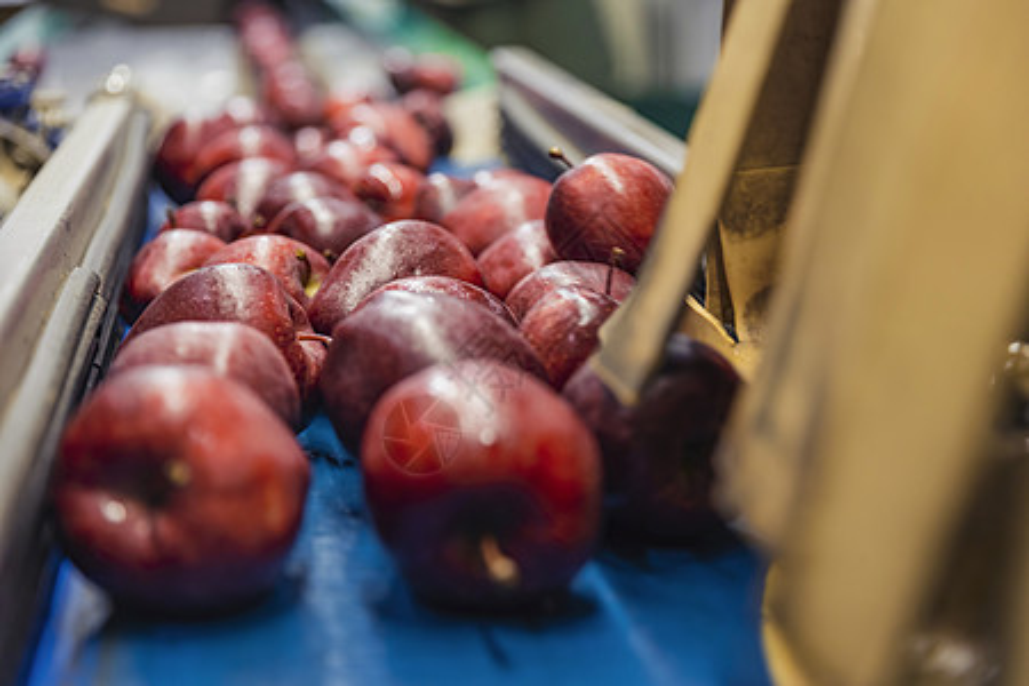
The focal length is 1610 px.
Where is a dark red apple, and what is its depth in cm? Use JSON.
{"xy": [179, 490], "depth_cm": 47.1}
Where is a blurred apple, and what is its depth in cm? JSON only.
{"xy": [481, 485], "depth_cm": 46.9}
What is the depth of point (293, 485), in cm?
48.7
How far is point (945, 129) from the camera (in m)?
0.390
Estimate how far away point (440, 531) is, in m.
0.474
